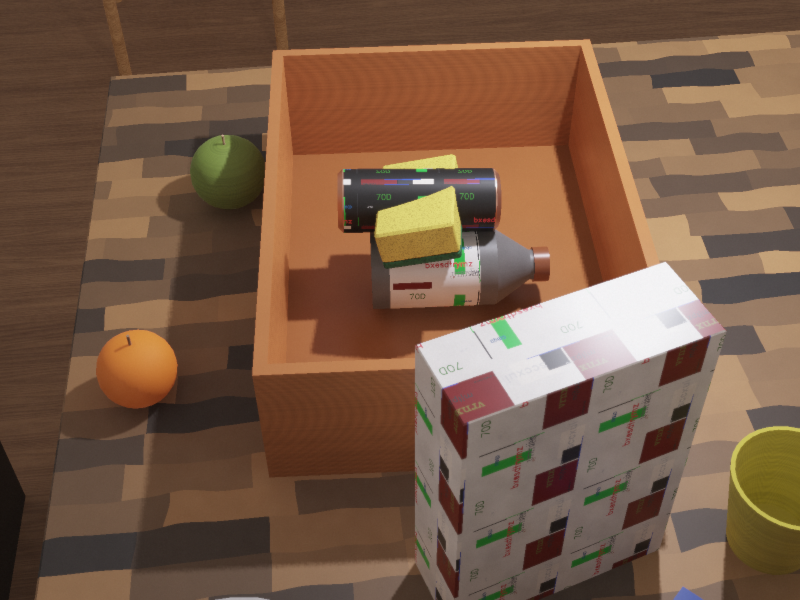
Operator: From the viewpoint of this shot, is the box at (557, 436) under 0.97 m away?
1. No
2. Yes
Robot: 2
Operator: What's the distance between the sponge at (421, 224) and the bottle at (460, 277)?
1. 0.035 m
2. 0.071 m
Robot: 2
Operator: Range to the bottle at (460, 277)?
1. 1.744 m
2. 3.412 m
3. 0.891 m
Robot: 3
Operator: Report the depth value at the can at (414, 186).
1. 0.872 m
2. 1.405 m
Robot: 1
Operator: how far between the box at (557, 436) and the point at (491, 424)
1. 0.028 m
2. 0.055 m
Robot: 2
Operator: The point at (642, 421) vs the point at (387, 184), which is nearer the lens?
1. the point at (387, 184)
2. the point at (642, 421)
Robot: 2
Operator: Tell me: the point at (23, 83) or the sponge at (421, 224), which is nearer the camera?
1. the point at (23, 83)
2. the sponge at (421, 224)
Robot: 2
